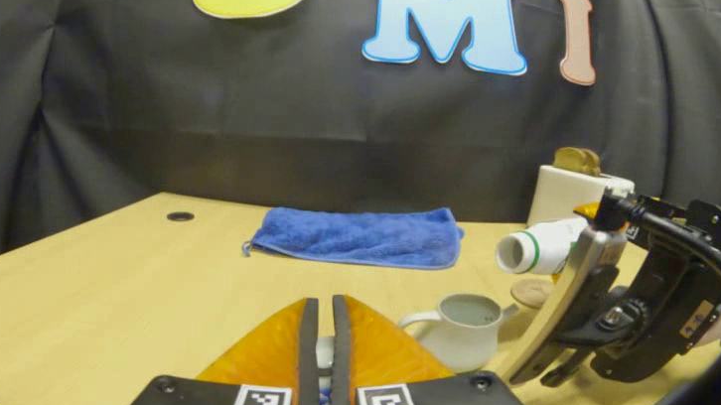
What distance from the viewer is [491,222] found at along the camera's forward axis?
781mm

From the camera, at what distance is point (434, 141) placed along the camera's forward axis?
698 millimetres

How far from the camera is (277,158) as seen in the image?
27.46 inches

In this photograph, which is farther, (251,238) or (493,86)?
(493,86)

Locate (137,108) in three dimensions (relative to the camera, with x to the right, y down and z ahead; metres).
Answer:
(-0.546, -0.247, 0.617)

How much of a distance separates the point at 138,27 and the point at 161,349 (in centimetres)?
79.9

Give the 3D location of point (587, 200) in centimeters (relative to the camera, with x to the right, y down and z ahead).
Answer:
(46.1, 1.4, 52.8)

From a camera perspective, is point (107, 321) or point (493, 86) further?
point (493, 86)

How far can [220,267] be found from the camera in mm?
429

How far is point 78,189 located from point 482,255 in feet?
3.201

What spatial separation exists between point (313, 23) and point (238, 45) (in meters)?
0.179

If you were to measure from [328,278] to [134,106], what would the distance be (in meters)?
0.657

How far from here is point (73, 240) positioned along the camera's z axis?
1.231 feet

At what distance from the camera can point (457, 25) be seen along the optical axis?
612 millimetres

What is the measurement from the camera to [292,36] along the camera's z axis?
1.982ft

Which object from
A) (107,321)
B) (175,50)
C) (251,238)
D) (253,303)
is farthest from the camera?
(175,50)

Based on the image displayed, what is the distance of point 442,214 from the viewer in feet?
2.125

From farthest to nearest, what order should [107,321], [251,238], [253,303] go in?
[251,238]
[253,303]
[107,321]

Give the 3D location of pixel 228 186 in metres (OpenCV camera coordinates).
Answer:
(-0.313, -0.039, 0.722)

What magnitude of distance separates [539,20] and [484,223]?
0.626 meters

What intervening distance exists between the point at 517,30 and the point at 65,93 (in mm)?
1183

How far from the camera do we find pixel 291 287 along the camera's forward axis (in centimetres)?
41.0

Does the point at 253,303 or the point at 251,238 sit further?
the point at 251,238
